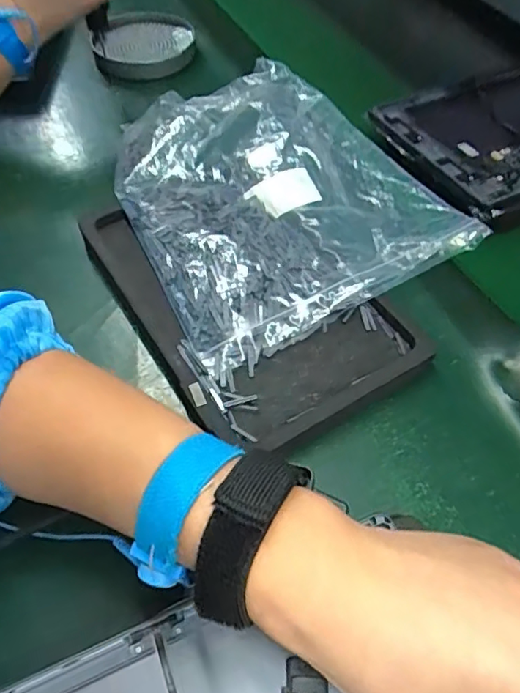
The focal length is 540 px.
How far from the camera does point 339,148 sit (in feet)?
1.567

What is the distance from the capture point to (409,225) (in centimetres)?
41.6

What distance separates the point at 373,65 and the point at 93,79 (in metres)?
0.900

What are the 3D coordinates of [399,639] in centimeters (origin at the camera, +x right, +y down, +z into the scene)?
(4.5, 9.4, 17.2)

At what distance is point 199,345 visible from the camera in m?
0.360

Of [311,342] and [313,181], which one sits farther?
[313,181]

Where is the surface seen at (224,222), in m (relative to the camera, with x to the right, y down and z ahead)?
(-0.027, -0.094, 0.410)

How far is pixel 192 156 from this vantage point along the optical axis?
1.481 ft

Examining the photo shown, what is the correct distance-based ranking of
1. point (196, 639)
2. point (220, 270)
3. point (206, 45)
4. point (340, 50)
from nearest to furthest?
point (196, 639) → point (220, 270) → point (206, 45) → point (340, 50)

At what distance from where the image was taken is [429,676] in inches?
6.66

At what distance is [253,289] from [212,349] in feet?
0.171

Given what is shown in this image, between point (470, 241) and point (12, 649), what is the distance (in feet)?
1.254

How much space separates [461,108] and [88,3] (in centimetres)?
36.7

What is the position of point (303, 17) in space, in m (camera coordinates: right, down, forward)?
(0.090, -0.676, 1.108)

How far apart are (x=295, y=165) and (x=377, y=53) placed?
0.985m

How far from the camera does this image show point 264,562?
7.15 inches

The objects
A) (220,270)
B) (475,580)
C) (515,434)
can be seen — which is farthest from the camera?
(220,270)

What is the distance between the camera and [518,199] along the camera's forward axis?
0.449 metres

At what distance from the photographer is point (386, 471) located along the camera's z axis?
32.6cm

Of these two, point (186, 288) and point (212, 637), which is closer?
point (212, 637)

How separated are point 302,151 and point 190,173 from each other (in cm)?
9.6

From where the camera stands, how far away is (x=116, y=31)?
0.636 m

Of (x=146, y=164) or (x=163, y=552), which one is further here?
(x=146, y=164)
